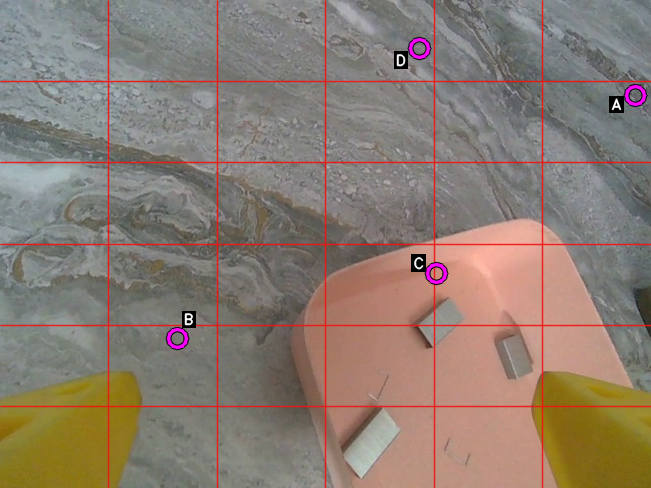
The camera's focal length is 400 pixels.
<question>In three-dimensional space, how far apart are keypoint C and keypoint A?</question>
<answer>27.9 centimetres</answer>
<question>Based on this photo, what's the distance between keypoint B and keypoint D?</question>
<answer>22.3 centimetres</answer>
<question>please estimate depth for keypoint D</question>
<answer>25.4 centimetres</answer>
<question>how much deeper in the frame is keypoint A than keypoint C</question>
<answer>13.1 centimetres</answer>
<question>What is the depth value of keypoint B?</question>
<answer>15.3 centimetres</answer>
